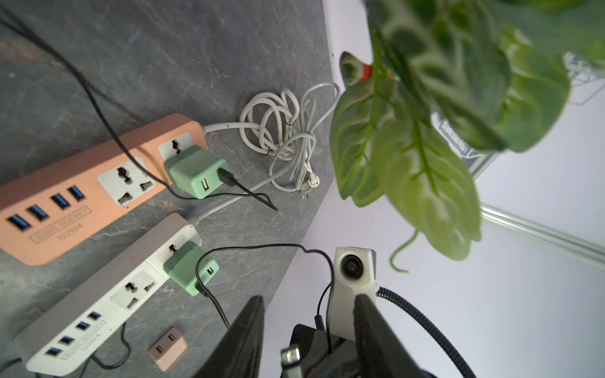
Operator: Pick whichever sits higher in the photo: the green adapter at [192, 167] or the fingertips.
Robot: the green adapter at [192, 167]
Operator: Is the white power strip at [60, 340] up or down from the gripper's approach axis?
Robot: down
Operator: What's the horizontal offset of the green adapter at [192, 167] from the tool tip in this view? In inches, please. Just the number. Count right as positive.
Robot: -4.2
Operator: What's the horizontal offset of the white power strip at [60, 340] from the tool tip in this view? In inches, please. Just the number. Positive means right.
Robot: -8.4
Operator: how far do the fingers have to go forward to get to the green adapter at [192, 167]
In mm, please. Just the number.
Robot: 124
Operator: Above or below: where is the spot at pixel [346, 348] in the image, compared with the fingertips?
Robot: below
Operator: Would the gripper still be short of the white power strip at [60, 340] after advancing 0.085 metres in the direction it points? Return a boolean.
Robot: false
